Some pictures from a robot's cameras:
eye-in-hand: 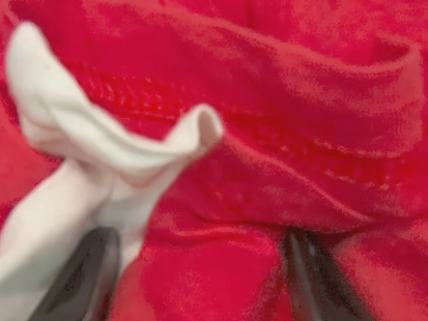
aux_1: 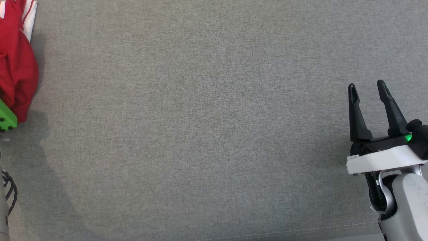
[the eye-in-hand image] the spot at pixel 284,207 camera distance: 0.101 metres
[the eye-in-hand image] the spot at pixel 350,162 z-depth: 0.098 metres
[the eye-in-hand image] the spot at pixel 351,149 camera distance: 0.097 metres
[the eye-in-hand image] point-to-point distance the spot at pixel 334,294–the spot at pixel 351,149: 0.027 metres
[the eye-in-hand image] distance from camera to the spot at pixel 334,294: 0.089 metres
